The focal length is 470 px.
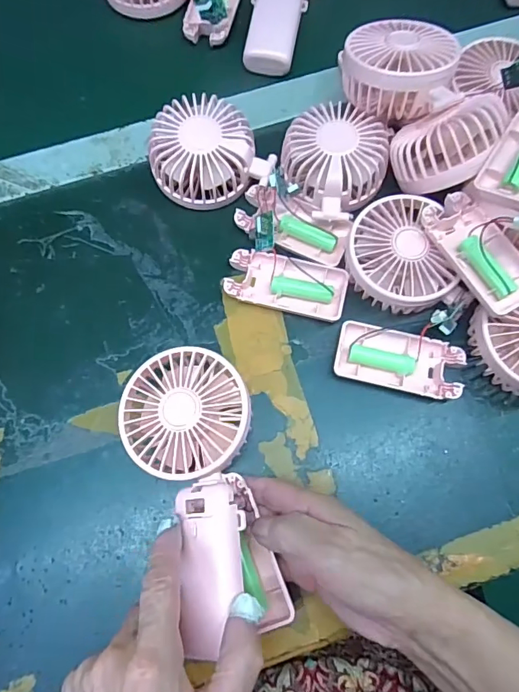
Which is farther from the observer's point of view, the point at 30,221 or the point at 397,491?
the point at 30,221

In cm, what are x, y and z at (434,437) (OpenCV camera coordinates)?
(12.9, 6.7, 34.8)

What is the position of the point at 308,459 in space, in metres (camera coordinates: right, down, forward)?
(0.036, 0.082, 0.344)

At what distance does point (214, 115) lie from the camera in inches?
14.78

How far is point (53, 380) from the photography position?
36.2 centimetres

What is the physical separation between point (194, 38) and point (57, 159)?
181 mm

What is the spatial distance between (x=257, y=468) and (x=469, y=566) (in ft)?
0.52

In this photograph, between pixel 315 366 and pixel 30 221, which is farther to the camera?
pixel 30 221

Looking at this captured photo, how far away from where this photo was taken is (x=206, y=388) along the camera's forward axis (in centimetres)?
31.1

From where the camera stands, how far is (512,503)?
0.34 meters

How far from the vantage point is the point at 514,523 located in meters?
0.33

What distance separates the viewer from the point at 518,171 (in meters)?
0.32

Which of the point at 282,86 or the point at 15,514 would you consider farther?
the point at 282,86

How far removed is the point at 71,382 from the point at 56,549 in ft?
0.39

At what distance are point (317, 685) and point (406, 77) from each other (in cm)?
43.1

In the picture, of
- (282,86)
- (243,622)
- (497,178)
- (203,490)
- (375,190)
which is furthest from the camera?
(282,86)

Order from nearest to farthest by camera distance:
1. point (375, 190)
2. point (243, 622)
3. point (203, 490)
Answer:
point (243, 622)
point (203, 490)
point (375, 190)

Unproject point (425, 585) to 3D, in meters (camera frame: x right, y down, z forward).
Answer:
(0.087, 0.125, 0.247)

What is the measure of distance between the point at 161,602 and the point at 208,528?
0.05 meters

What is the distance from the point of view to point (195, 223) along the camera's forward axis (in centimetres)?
40.3

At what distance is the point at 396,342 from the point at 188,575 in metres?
0.22

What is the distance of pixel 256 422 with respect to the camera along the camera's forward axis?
1.157ft

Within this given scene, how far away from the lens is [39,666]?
307 millimetres
